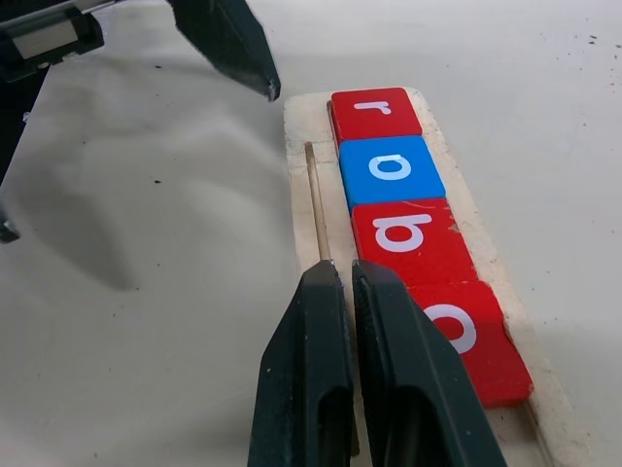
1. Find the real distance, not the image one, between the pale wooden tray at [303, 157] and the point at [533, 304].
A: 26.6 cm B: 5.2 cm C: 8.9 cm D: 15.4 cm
C
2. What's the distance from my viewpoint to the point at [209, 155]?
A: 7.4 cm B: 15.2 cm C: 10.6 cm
B
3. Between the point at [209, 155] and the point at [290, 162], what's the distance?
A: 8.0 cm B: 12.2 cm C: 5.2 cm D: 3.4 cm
D
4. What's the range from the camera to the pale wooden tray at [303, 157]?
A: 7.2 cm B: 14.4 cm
B
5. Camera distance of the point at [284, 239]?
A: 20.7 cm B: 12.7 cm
B
